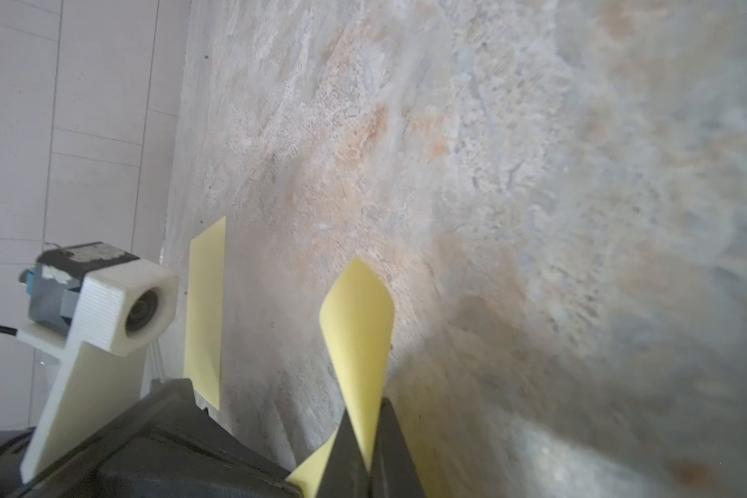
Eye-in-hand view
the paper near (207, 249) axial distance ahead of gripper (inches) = 9.0
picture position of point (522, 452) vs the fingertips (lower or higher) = lower
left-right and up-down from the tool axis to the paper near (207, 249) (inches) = left: 6.4, down: 3.5
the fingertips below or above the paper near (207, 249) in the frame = below
